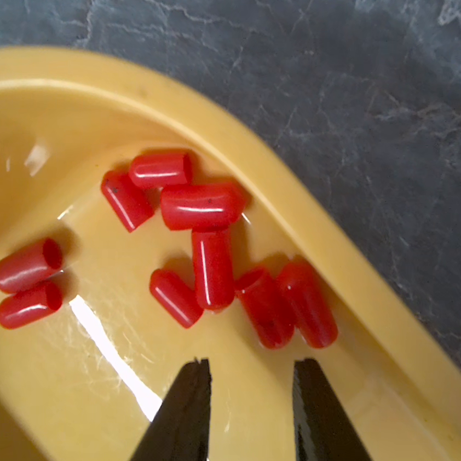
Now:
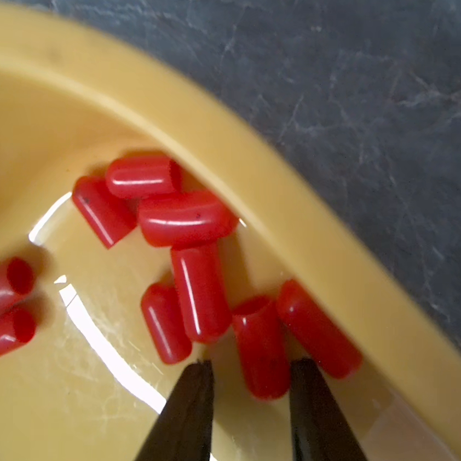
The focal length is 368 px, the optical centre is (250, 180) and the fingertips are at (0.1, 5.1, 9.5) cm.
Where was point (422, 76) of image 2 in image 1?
[394, 95]
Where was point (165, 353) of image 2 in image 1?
[179, 319]
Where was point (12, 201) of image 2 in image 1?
[48, 191]
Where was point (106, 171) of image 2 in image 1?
[129, 166]
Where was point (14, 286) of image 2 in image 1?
[48, 262]
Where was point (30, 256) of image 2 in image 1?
[60, 238]
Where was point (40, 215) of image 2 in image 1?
[70, 203]
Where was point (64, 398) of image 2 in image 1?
[84, 361]
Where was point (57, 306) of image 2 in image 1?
[81, 281]
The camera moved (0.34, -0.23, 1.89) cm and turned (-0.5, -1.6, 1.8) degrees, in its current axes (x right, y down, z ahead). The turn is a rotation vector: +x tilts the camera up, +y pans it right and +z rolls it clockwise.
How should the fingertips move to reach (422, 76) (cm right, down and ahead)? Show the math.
Match in image 1: (394, 95)
Lens distortion: small, but non-square pixels can throw off triangulation
Depth ≈ 9.4 cm
Right of the camera ≈ 4.4 cm
Down from the camera ≈ -2.5 cm
Offset = (right, down, depth) - fingertips = (4.4, -2.5, 9.4) - (0.1, 5.1, 9.5) = (4.3, -7.6, -0.1) cm
Would the fingertips close on that exact spot? no
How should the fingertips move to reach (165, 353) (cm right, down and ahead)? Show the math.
Match in image 1: (179, 319)
Lens distortion: small
Without the rotation = (179, 319) rotated by (0.5, 1.6, -1.8) degrees = (194, 317)
Disparity in y = 317 - 353 = -36 px
Pixels from centre = 317 - 180 = 137 px
Depth = (focal length * move down - pixels from centre * move ahead) / disparity = (368 * (-0.23) - 137 * 1.89) / (-36) = (-84.64 - 258.93) / (-36) = -343.57 / (-36) = 9.5 cm
Right of the camera ≈ -2.2 cm
Down from the camera ≈ 4.2 cm
Offset = (right, down, depth) - fingertips = (-2.2, 4.2, 9.5) - (0.1, 5.1, 9.5) = (-2.3, -0.9, 0.0) cm
Would the fingertips close on that exact spot? maybe
